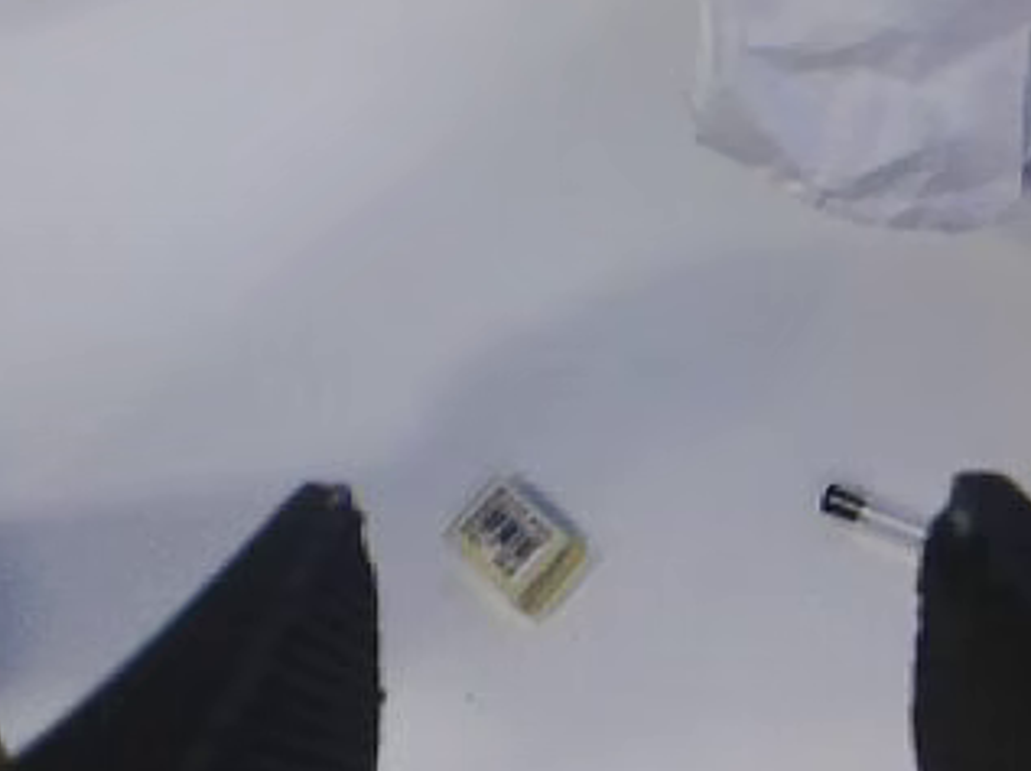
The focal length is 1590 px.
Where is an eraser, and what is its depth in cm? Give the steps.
Location: (518, 541)
Opposite edges: (475, 498), (567, 590)
Size in the image = sqrt((567 - 475)^2 + (590 - 498)^2) = 130 px
True size ≈ 3.6 cm
Depth = focal length * true size / size in the image = 1590 * 3.6 / 130 = 44.0 cm
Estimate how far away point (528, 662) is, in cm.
42.3
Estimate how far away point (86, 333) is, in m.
0.55
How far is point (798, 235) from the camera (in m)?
0.47
